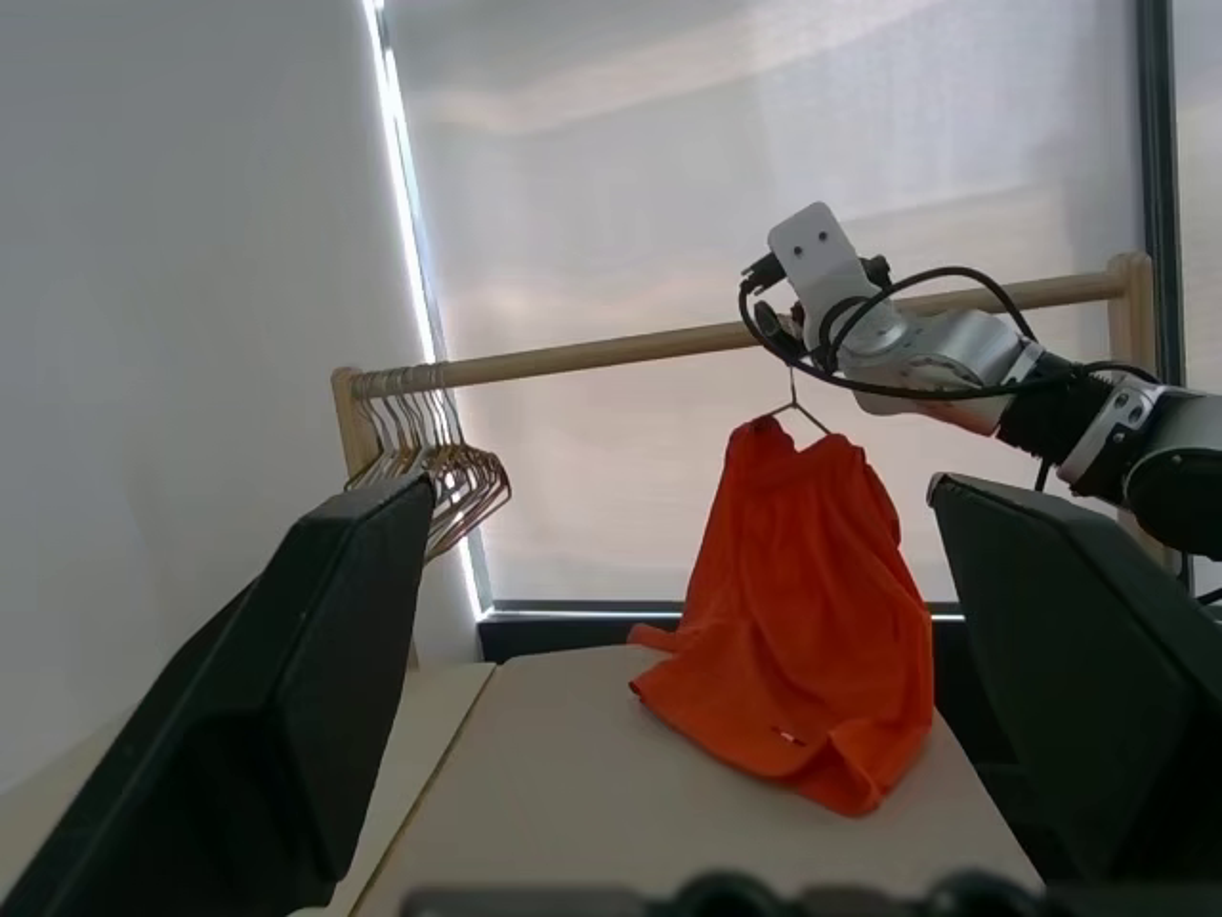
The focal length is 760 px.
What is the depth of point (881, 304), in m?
0.471
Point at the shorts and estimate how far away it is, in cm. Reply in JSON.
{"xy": [799, 595], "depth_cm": 65.7}
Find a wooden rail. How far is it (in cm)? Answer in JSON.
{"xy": [631, 348], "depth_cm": 75.1}
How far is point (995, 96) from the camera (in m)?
1.235
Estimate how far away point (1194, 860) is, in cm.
6.4
